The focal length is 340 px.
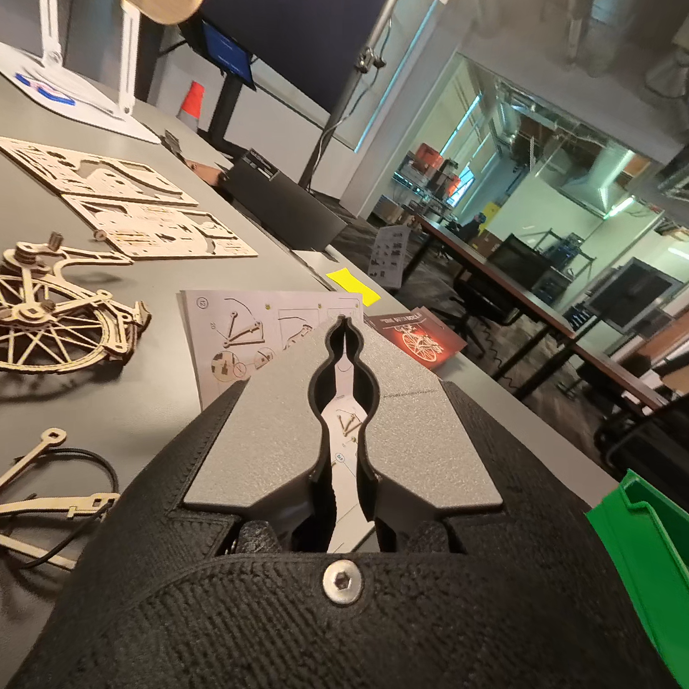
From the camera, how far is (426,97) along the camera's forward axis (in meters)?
4.588

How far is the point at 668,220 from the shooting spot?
4729 millimetres

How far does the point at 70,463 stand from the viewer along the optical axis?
0.471 feet

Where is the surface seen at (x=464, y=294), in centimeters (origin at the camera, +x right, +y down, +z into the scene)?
(98.0, -39.4, 274.9)

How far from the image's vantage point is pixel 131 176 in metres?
0.391

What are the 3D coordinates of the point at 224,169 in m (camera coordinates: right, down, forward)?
(-0.227, -0.327, 0.642)

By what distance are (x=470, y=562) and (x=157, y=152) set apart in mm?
638

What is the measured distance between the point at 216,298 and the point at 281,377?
11.4cm

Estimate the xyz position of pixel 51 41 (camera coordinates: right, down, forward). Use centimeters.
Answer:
(-43.0, -44.2, 50.3)

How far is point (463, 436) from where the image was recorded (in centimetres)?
7.8

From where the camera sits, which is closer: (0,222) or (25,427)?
(25,427)

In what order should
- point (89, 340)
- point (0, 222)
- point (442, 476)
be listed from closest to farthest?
point (442, 476) < point (89, 340) < point (0, 222)

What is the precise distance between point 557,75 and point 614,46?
80.4cm

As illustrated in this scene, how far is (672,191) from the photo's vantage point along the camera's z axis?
4.112 metres

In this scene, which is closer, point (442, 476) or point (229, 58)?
point (442, 476)

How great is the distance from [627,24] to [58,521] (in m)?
4.713

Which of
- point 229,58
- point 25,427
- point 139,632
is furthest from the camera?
point 229,58

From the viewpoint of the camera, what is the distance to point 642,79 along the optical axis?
358.1 cm

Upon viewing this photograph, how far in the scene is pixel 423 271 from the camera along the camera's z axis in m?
5.012

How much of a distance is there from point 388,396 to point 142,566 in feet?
0.205

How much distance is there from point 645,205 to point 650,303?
13.630 feet

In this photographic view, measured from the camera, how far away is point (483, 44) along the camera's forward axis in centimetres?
422.5

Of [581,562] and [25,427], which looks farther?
[25,427]
